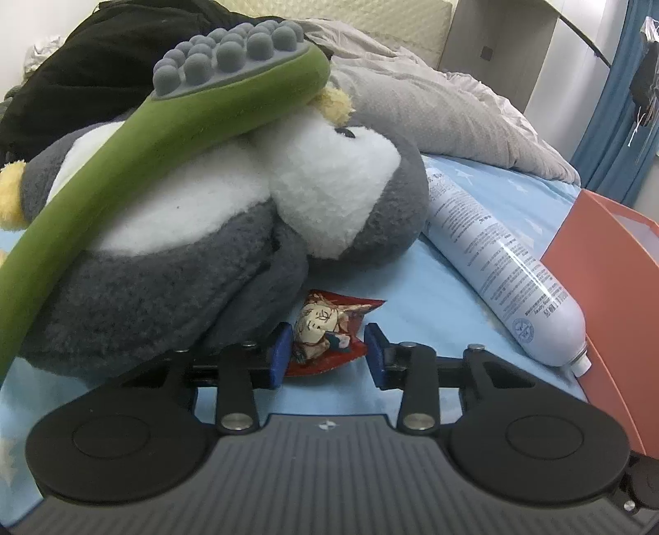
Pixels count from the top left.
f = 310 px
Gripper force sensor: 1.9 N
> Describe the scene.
A black gripper reaches over a bed covered with a light blue sheet, with a small red packet between its fingertips. A grey and white plush toy lies on the left with a green-handled tool in front of it, and a white can and an orange-pink box are on the right. Rumpled bedding, a cabinet and a blue curtain are in the background.
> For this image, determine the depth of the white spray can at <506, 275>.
8.3 in
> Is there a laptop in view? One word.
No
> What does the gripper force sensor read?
1.9 N
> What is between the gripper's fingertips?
A small red packet
